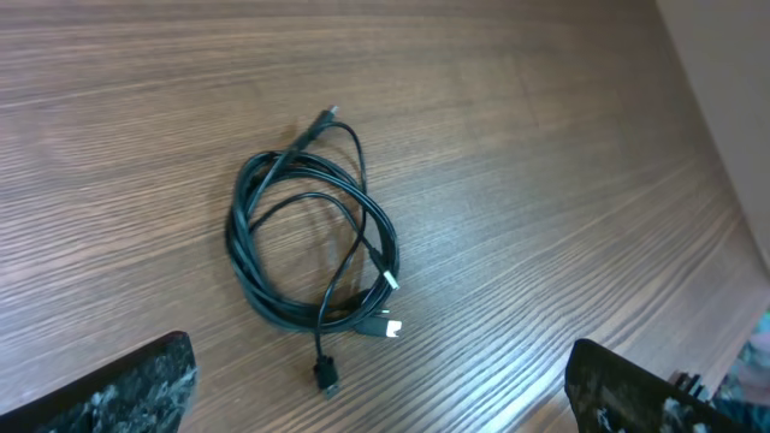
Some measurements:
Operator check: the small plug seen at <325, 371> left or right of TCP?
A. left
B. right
A
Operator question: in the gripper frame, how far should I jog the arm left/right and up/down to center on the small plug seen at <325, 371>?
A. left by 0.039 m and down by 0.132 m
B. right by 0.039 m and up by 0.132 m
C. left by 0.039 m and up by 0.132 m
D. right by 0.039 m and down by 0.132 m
A
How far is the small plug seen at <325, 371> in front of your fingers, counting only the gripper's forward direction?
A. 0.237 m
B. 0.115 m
B
